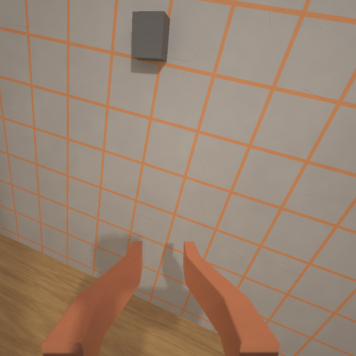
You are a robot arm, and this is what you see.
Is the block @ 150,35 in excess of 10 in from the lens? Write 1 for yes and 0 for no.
0
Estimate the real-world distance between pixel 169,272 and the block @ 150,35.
10.6 in
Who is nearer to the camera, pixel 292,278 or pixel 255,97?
pixel 255,97
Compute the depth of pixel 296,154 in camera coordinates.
7.2 in
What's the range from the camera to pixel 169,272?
10.7 in
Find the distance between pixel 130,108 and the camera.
8.0 in
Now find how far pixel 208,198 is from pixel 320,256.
4.9 in
